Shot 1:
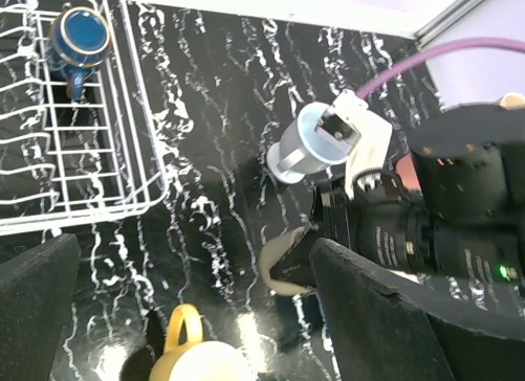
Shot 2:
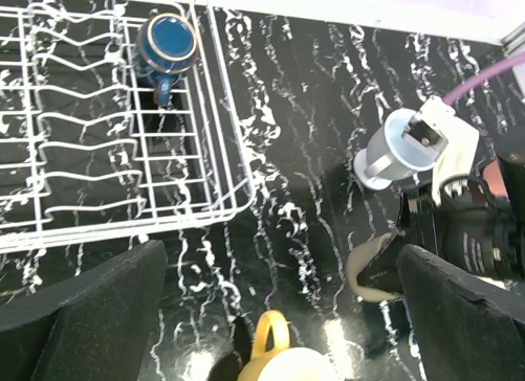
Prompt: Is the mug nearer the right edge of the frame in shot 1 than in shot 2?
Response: no

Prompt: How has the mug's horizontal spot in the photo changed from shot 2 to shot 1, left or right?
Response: left

